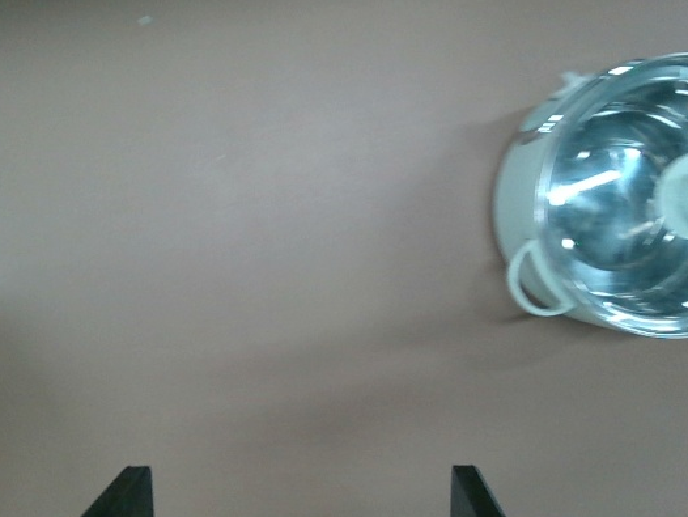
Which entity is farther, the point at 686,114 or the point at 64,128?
the point at 64,128

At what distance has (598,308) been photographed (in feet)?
1.460

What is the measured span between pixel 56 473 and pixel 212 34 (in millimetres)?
527

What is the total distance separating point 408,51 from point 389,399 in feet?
1.262

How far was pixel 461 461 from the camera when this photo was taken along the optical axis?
0.579 metres

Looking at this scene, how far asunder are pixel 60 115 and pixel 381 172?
1.163ft

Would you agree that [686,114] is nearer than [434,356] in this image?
Yes

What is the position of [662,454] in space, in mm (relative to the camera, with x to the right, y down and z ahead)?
(373, 230, 584)

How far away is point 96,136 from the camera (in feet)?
1.814

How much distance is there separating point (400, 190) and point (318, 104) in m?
0.129

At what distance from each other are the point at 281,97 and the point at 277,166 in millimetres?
74

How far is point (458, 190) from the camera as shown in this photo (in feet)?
1.855

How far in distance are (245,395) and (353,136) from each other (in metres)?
0.314

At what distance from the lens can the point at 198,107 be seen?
554 mm

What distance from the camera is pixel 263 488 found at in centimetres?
57.5

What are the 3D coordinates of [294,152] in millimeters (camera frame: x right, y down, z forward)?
(-54, -115, 559)

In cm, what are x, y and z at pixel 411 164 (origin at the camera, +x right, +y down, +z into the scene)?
(7.3, -10.3, 56.3)

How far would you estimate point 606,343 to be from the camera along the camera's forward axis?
57.7 cm

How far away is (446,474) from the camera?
579 millimetres

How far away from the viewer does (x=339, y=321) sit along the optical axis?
56.9cm
